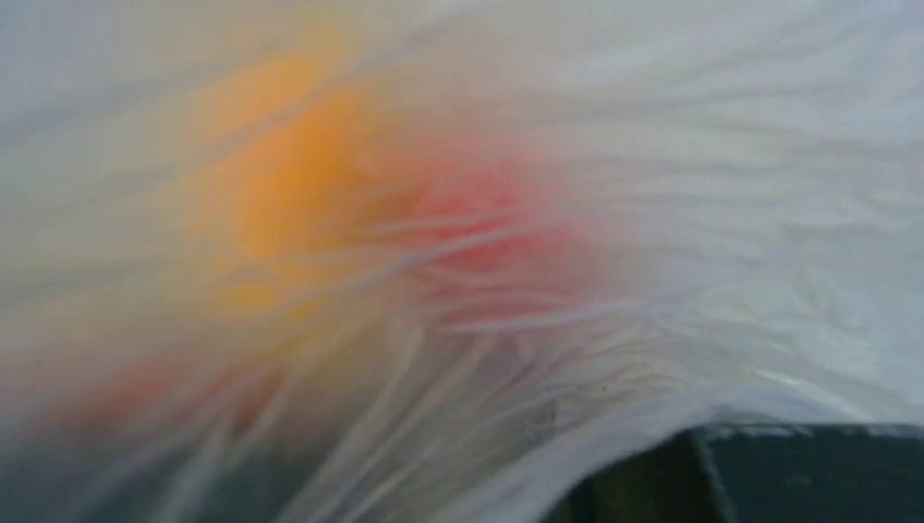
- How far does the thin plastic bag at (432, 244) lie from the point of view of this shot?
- 5 inches
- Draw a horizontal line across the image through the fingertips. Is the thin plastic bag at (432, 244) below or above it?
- above
